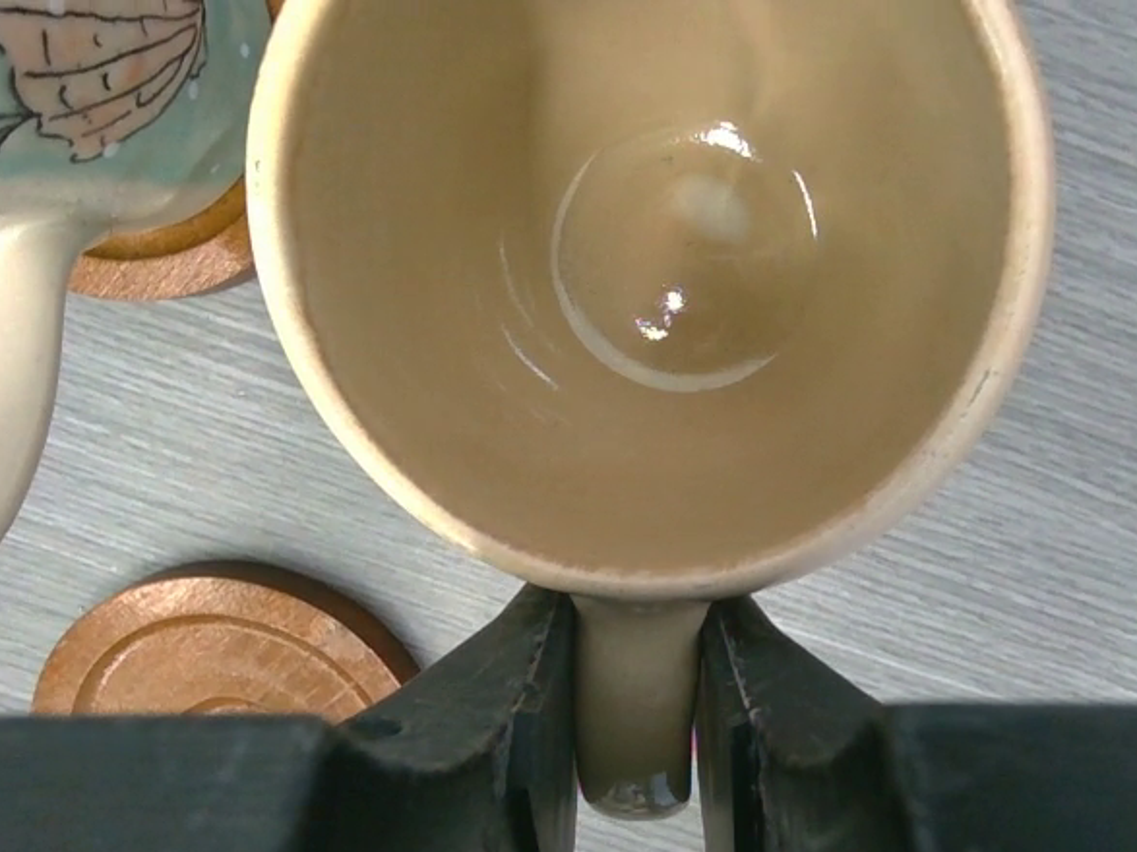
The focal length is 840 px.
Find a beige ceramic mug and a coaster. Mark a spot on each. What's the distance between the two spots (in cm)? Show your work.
Beige ceramic mug: pixel (651, 231), depth: about 14.5 cm
Coaster: pixel (229, 638), depth: about 21.0 cm
Gap across the image: about 13.5 cm
Depth gap = 21.0 - 14.5 = 6.5 cm
Distance = sqrt(gap across the image^2 + depth gap^2) = sqrt(13.5^2 + 6.5^2) = 15.0 cm
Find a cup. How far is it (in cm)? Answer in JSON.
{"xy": [47, 115], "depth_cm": 11.7}
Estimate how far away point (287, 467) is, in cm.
20.7
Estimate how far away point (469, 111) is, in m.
0.116
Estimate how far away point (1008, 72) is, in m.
0.082
